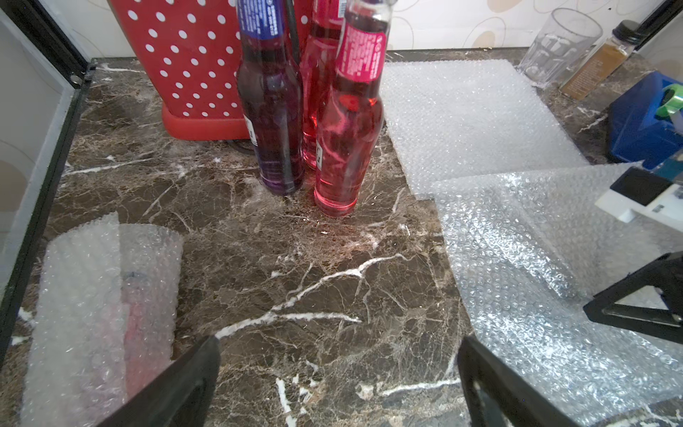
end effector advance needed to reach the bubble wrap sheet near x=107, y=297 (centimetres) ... 7.0
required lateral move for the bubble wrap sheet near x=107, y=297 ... left
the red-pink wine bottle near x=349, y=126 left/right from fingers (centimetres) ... right by 0.8
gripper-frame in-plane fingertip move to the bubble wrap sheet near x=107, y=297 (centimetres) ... left by 17.2, down by 4.5
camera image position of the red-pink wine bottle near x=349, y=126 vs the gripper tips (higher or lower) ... higher
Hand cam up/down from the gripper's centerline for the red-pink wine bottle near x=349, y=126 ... up
